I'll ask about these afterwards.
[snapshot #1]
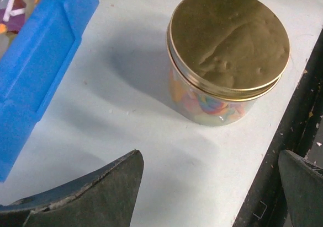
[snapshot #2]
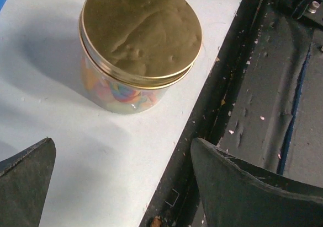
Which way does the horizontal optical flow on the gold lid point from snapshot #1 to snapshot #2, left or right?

left

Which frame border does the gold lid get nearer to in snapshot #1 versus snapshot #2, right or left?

right

